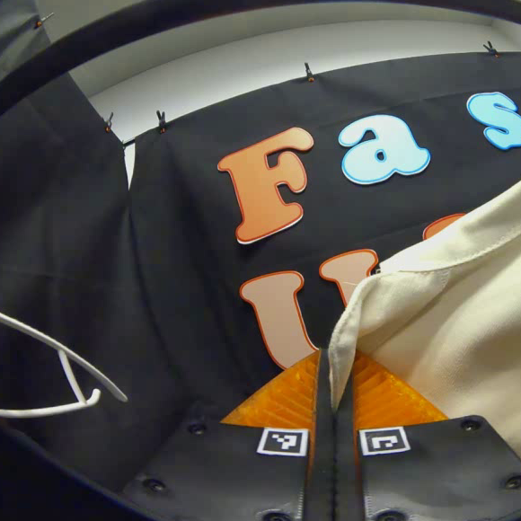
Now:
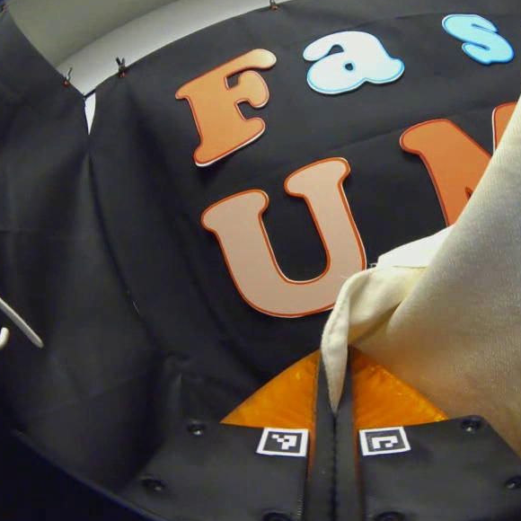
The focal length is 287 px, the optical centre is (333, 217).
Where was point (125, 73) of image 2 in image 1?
[165, 129]
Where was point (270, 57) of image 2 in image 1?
[308, 139]
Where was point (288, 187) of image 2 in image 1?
[323, 272]
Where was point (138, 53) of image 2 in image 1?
[178, 108]
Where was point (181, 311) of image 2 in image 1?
[211, 365]
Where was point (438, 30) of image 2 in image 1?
[463, 113]
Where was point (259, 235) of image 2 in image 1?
[293, 310]
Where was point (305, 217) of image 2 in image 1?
[336, 299]
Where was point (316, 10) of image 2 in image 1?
[351, 86]
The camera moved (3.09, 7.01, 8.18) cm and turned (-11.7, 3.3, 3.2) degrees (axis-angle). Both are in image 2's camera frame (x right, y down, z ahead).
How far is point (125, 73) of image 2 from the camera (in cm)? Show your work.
Match in image 1: (165, 129)
Lens distortion: too large to triangulate
Depth by eye ≈ 69.5 cm
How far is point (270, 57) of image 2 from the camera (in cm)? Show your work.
Match in image 1: (308, 139)
Lens distortion: too large to triangulate
Depth by eye ≈ 62.1 cm
